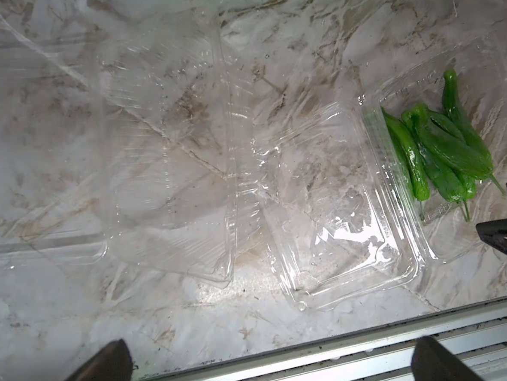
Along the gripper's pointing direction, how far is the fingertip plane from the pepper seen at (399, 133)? 223mm
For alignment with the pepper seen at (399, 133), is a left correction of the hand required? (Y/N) N
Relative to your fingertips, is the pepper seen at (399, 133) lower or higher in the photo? higher
